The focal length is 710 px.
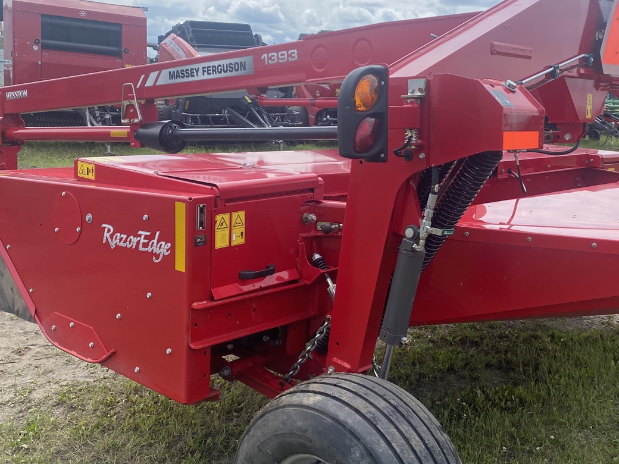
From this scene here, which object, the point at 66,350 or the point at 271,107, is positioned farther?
the point at 271,107

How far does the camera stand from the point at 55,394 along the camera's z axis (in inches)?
142

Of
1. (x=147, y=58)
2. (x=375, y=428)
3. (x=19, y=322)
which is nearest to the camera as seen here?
(x=375, y=428)

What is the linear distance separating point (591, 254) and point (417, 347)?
6.50 ft

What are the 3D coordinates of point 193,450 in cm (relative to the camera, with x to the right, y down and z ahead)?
(-48, 92, 302)

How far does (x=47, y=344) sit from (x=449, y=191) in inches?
122

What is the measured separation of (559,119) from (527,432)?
1.37 m

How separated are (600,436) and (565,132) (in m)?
1.33

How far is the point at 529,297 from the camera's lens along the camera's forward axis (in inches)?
94.0

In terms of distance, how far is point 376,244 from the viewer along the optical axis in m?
2.20

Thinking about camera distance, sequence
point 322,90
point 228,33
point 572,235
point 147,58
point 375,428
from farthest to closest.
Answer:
1. point 228,33
2. point 147,58
3. point 322,90
4. point 572,235
5. point 375,428

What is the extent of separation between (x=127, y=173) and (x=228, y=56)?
37.7 inches

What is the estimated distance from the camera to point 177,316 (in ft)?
7.88

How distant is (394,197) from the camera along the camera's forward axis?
2105 mm

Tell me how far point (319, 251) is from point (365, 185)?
59 cm

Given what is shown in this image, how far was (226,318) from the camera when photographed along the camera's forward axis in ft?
8.14

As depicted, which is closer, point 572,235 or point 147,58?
point 572,235

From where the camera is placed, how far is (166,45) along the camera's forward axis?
12277 mm

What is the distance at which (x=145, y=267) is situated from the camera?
98.4 inches

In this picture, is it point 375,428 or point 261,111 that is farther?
point 261,111

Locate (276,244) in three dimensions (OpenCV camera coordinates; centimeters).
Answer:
(-12, 5, 262)

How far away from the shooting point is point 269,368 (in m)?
3.01

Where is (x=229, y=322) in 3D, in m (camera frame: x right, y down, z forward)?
(-0.28, 0.31, 2.50)
